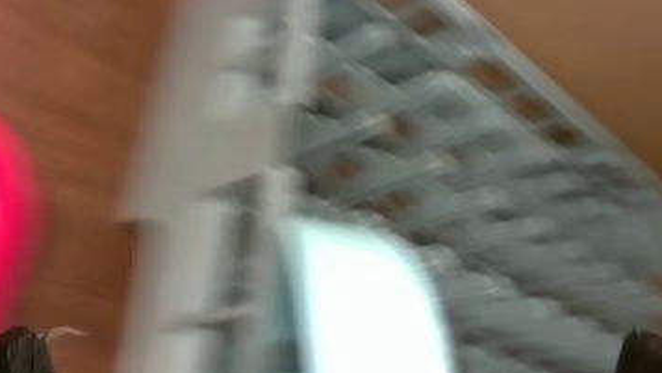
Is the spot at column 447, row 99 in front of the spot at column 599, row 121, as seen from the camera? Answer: yes
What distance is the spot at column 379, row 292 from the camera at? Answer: 20.8 centimeters
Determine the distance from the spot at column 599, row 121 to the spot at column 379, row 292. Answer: 36.1 centimeters
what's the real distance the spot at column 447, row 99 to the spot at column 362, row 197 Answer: 9.5 centimeters
